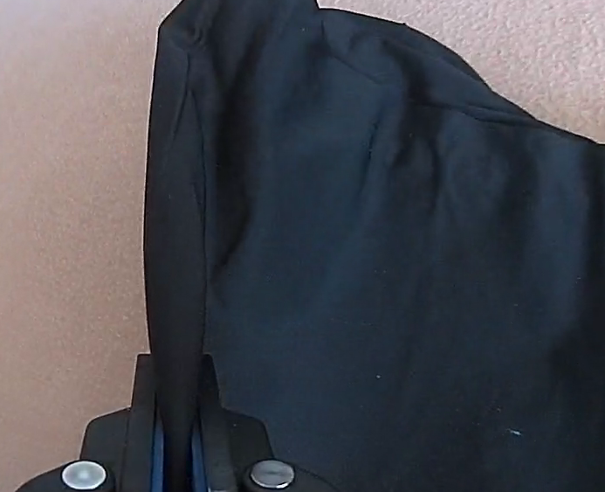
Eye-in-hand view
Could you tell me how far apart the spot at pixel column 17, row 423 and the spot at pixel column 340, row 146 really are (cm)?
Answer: 18.9 centimetres
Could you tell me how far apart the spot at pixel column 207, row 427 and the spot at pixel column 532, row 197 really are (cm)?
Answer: 12.9 centimetres
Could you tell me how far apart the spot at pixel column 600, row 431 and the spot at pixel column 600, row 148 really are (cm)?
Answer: 9.0 centimetres
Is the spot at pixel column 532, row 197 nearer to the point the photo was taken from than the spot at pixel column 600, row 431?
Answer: nope
